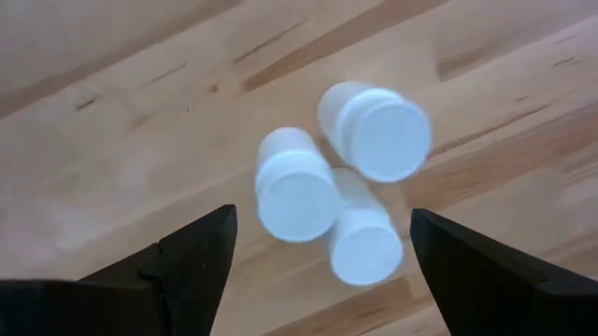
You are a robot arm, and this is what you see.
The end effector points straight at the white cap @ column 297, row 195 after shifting 1.2 cm left and 0.1 cm up.
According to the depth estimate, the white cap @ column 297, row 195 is 13.0 cm from the camera.
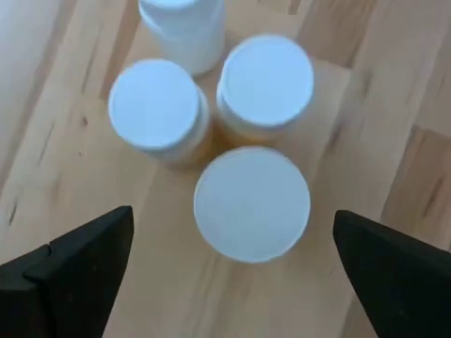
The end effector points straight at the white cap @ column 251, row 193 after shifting 0.5 cm right and 0.8 cm up.
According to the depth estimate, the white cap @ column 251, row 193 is 11.7 cm from the camera.
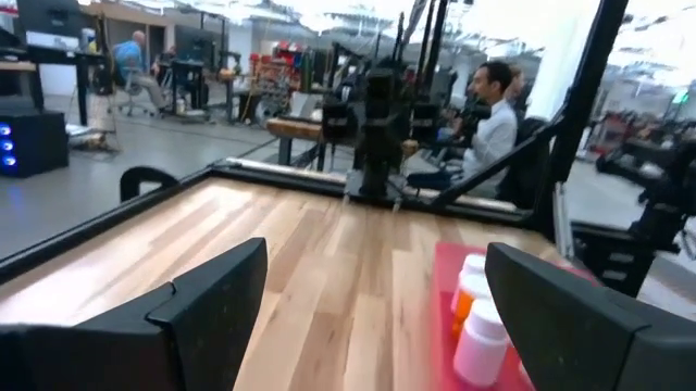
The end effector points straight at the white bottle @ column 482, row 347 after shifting 10.7 cm right and 17.6 cm down.
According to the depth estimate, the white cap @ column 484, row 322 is 30.9 cm from the camera.
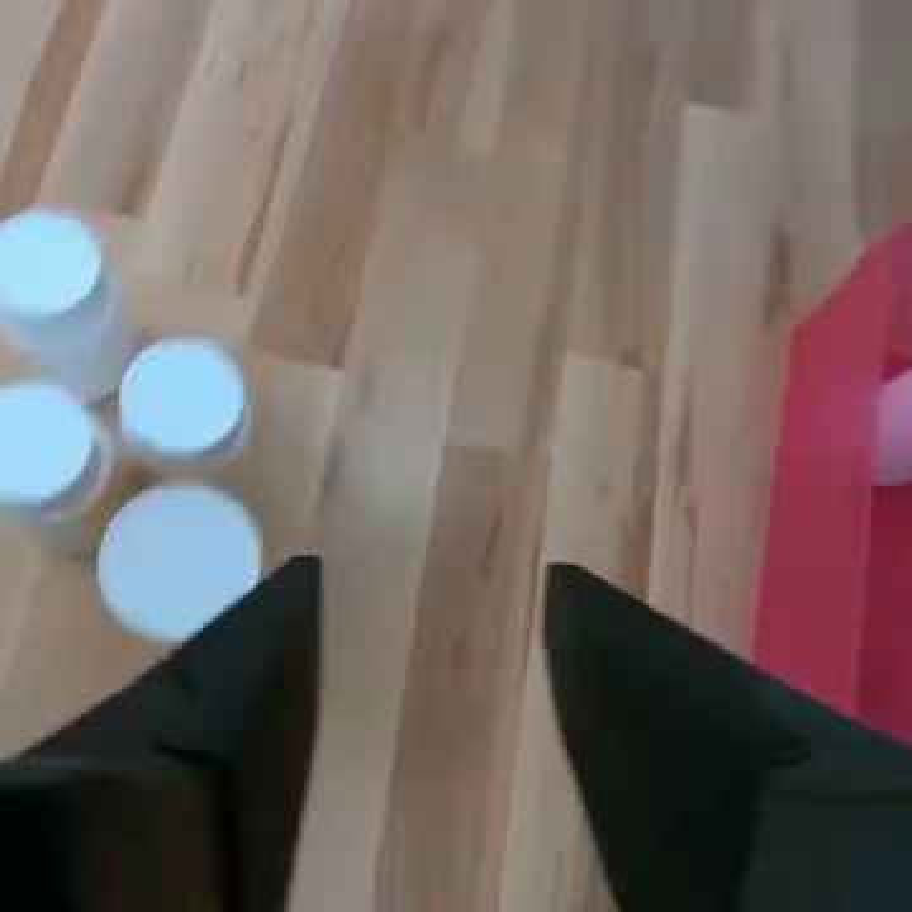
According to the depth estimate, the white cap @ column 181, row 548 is 23.2 cm from the camera.
